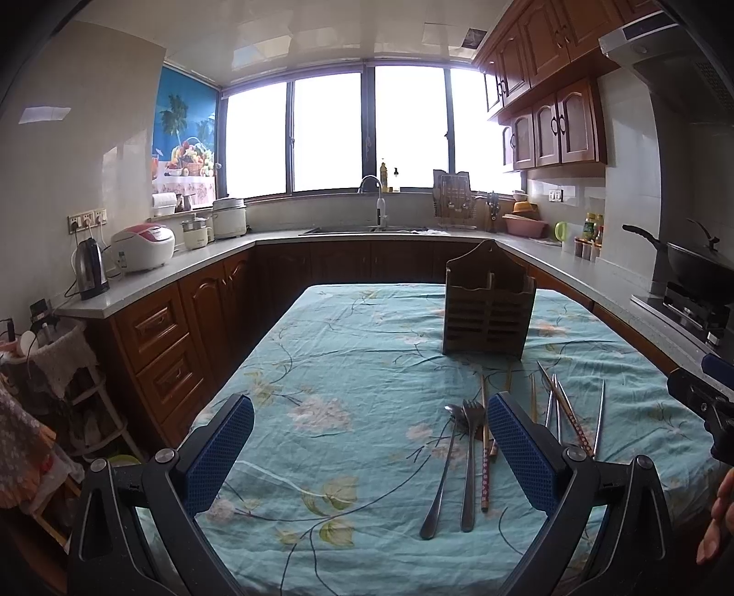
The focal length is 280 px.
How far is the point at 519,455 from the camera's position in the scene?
7.7cm

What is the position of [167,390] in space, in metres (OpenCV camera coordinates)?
(-0.686, 0.297, 0.782)

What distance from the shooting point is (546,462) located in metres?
0.062

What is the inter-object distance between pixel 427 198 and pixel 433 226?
192mm

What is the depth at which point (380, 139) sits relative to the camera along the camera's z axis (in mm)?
1902

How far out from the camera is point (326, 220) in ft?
6.336

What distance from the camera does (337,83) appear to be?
1.814 m

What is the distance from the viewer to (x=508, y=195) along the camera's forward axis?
1.782m

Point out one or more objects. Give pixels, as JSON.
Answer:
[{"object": "patterned chopstick", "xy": [485, 477]}, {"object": "spoon", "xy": [442, 477]}]

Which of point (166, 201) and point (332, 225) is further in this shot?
point (332, 225)

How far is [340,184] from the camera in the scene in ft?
6.645

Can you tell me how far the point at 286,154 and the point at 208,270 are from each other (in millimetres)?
1372

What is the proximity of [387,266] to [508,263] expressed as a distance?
1.106 m

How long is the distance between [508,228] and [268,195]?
5.729 ft

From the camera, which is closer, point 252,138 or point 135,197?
point 135,197

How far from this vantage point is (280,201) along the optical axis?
1.925 metres

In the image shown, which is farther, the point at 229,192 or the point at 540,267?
the point at 229,192

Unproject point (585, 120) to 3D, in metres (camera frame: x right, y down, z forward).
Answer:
(0.948, -0.802, 0.813)
